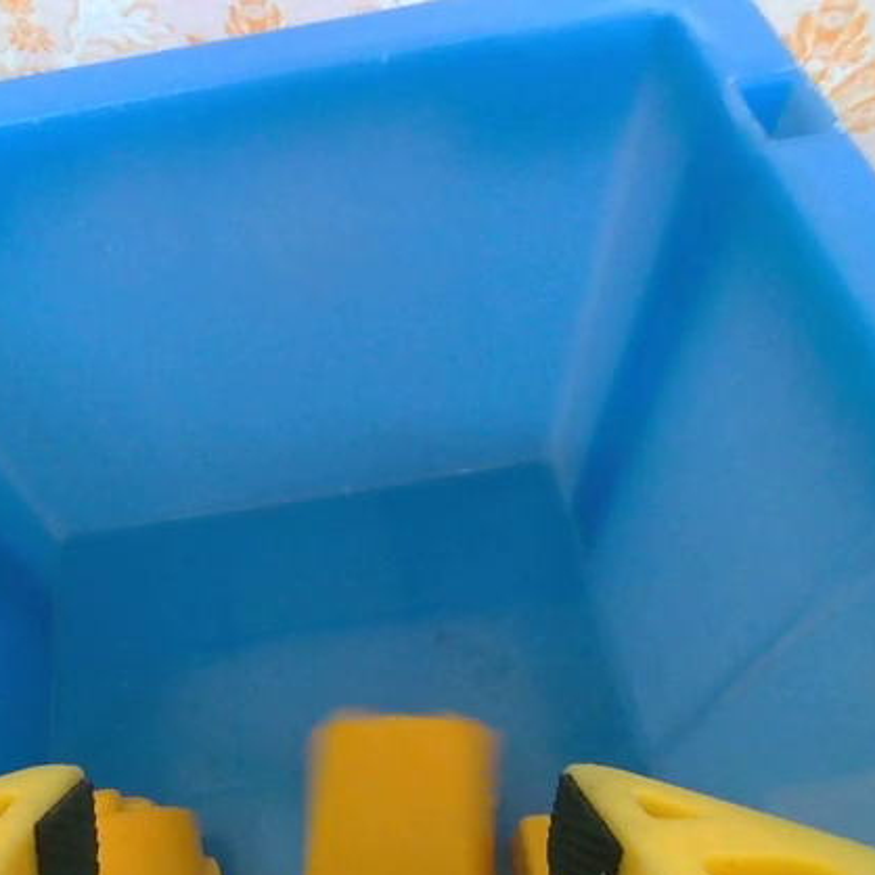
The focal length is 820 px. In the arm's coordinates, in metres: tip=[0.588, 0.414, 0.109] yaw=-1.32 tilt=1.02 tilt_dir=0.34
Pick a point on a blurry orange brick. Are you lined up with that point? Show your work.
Blurry orange brick: pixel (400, 840)
Spot straight below the gripper: (367, 873)
Error right in the image ≈ 0.006 m
Error up in the image ≈ 0.006 m
Image right, in the arm's axes = (cos(yaw), sin(yaw)) = (cos(-1.32), sin(-1.32)) = (0.248, -0.969)
Image up, in the arm's axes = (-sin(yaw), cos(yaw)) = (0.969, 0.248)
Move = error right × image right + error up × image up = 0.006 × (0.248, -0.969) + 0.006 × (0.969, 0.248) = (0.007, -0.004) m
Goal = tip + move = (0.588, 0.414) + (0.007, -0.004) = (0.595, 0.410) m
Distance to move = √(0.007² + (-0.004)²) = 0.008 m
Lined up (within 0.02 m)? 0.008 < 0.02, so yes
